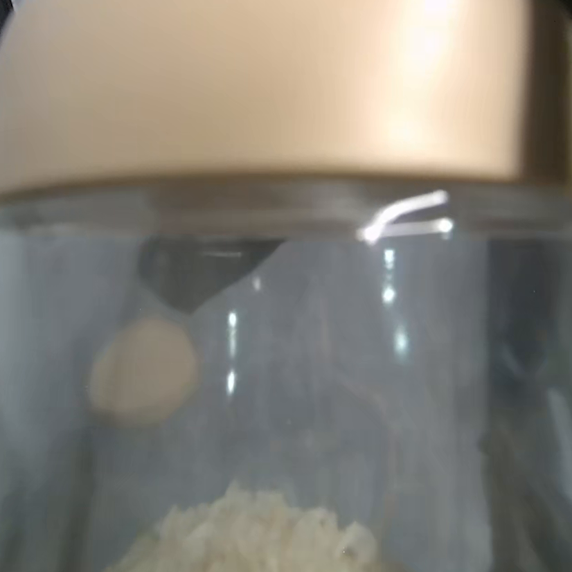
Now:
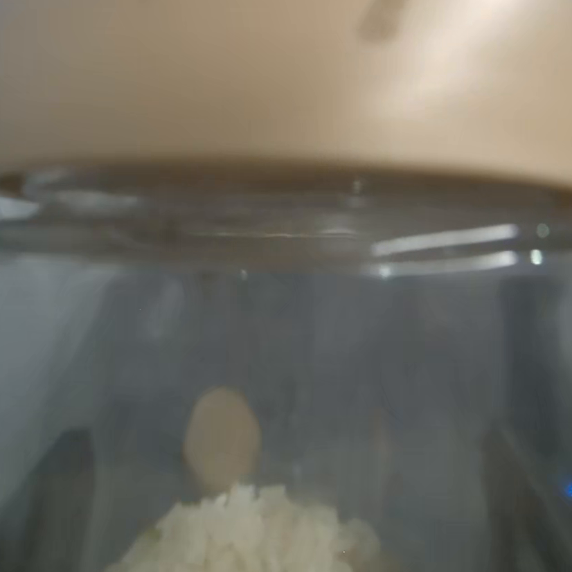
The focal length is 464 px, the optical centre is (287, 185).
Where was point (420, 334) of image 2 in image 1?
moved
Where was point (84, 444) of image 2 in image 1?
on the gripper
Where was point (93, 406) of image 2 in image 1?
moved
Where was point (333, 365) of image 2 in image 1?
moved
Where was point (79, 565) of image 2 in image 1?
on the gripper
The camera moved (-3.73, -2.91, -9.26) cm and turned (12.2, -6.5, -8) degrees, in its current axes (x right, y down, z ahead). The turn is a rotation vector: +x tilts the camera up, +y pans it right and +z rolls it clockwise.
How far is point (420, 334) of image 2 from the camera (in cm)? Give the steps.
Match in image 1: it moved, so can't triangulate
Depth ~ 5.2 cm
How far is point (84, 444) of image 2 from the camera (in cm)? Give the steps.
Match in image 1: it moves with the camera, so can't triangulate
Depth ~ 5.2 cm
